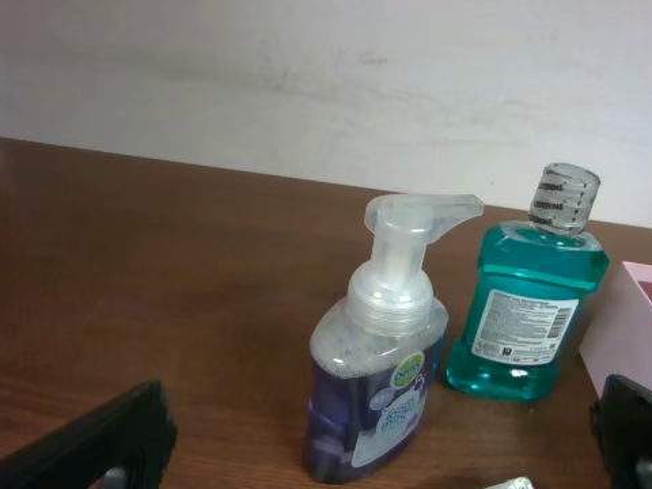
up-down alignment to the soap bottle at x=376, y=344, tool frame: down: 0.06 m
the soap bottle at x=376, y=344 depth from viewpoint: 0.21 m
